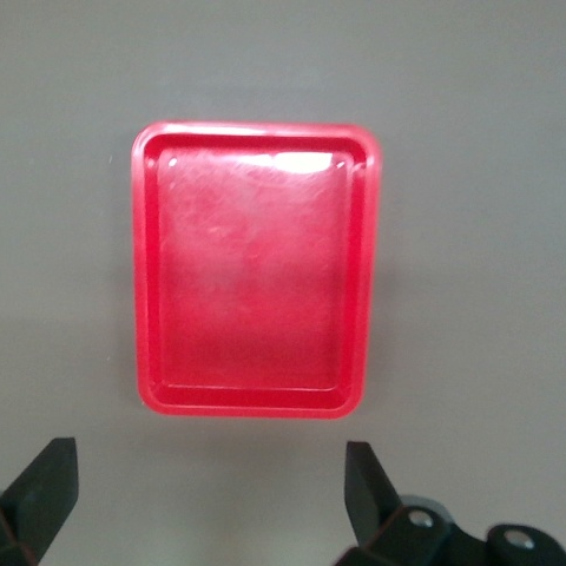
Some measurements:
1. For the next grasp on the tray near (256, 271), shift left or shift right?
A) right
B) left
A
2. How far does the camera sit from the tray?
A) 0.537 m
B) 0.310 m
A
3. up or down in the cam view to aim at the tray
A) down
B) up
B
